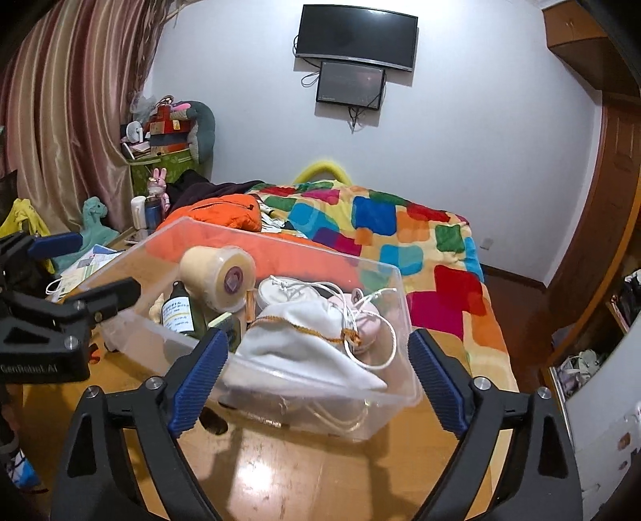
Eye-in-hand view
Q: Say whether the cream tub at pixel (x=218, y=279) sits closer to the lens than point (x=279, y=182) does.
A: Yes.
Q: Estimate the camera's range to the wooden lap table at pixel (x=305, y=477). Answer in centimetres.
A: Around 12.5 centimetres.
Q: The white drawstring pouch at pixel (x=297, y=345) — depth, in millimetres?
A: Around 161 millimetres.
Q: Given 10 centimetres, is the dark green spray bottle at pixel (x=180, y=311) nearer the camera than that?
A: No.
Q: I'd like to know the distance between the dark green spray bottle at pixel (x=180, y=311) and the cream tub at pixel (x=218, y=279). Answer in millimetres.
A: Around 48 millimetres.
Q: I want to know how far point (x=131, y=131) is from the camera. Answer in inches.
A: Around 50.3 inches.
